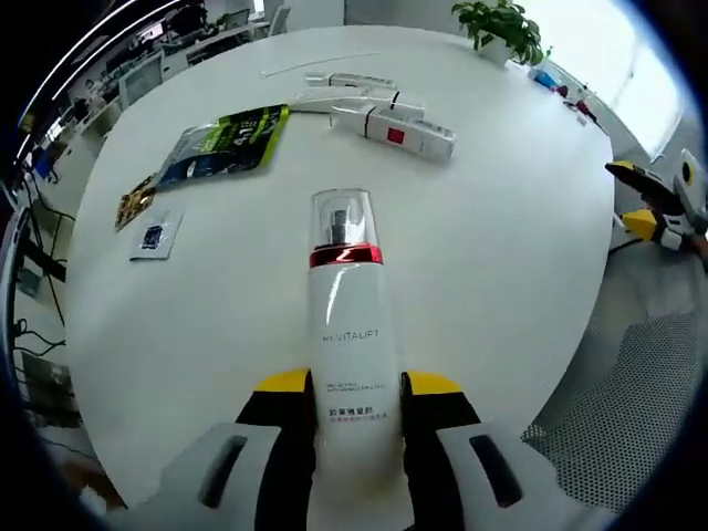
Input: Could you figure out which of the surface at x=264, y=254 and the white pump bottle near x=349, y=326 is farther away?
[A] the surface at x=264, y=254
[B] the white pump bottle near x=349, y=326
Output: A
Input: Compare the green packet near x=228, y=138 with the surface at x=264, y=224: which one is closer to the camera?
[A] the surface at x=264, y=224
[B] the green packet near x=228, y=138
Output: A
Input: What depth would a depth sensor at the camera report for the surface at x=498, y=209?
[A] 7.2 inches
[B] 12.1 inches
[C] 20.4 inches
[D] 34.3 inches
Output: A
Input: Estimate the camera's range to the round white table near x=498, y=256.
[A] 6.4 inches
[B] 12.3 inches
[C] 23.6 inches
Output: A
